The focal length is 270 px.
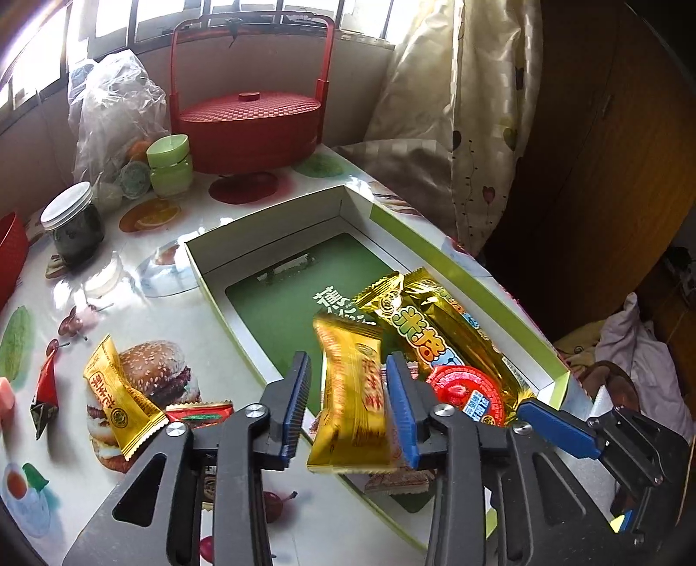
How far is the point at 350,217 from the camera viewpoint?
0.793 feet

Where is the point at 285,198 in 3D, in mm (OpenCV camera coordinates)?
(-64, -99, 266)

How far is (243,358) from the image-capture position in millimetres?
151

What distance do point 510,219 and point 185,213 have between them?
0.736m

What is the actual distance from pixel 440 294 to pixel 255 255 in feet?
0.465

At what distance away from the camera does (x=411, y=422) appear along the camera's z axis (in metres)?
0.073

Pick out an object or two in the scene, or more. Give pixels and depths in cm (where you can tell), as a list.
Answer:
- green box (461, 256)
- desk (131, 269): 17.6 cm

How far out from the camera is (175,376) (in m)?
0.134

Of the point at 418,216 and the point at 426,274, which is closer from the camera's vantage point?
the point at 426,274

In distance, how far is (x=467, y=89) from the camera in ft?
1.274

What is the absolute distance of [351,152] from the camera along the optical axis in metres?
0.545

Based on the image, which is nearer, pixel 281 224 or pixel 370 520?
pixel 370 520

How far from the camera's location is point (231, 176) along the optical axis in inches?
11.23

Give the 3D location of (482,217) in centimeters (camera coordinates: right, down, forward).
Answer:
(30.4, -16.7, 52.6)

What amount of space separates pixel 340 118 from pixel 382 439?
0.640 meters

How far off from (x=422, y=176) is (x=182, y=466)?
57.3cm

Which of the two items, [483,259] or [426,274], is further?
[483,259]

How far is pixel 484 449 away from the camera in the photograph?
2.39 inches
